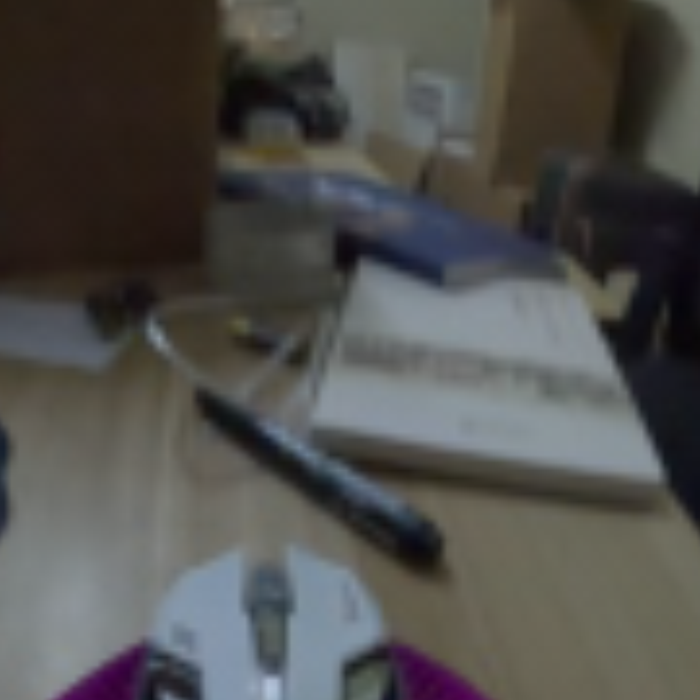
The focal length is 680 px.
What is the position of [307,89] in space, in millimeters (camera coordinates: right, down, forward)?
(-61, -437, 1081)

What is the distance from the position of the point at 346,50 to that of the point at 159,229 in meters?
3.023

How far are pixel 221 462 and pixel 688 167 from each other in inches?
75.53

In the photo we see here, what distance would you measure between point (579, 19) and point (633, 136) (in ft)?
1.507

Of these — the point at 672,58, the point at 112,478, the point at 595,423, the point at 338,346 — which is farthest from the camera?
the point at 672,58

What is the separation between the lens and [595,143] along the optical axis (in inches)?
77.93

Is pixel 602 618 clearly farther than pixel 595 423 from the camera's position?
No

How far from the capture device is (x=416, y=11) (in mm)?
3347

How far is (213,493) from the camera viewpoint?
0.282 meters

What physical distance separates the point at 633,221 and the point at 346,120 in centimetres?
87.6

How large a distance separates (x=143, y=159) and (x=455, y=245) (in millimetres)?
251

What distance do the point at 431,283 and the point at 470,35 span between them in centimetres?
346.5

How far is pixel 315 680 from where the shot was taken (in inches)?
4.60

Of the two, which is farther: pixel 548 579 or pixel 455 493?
pixel 455 493

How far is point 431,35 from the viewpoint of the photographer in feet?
11.197

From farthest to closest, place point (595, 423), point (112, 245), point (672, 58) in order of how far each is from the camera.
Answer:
1. point (672, 58)
2. point (112, 245)
3. point (595, 423)

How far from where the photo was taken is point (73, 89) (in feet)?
1.427

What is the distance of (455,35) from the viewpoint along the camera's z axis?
3430mm

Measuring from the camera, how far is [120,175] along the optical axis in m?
0.477

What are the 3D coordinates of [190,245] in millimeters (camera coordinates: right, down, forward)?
(-123, -84, 521)

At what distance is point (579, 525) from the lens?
0.940 feet

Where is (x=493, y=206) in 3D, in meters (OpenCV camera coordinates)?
(0.462, -0.456, 2.095)

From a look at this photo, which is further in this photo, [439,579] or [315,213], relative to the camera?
[315,213]
